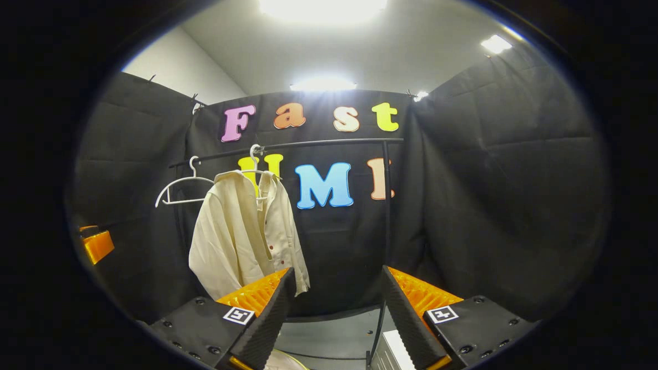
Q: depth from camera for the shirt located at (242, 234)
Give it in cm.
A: 40.0 cm
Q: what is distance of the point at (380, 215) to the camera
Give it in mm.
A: 1107 mm
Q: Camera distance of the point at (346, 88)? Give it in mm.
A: 1171 mm
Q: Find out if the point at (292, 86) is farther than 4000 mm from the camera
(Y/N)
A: N
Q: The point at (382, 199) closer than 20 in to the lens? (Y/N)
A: N
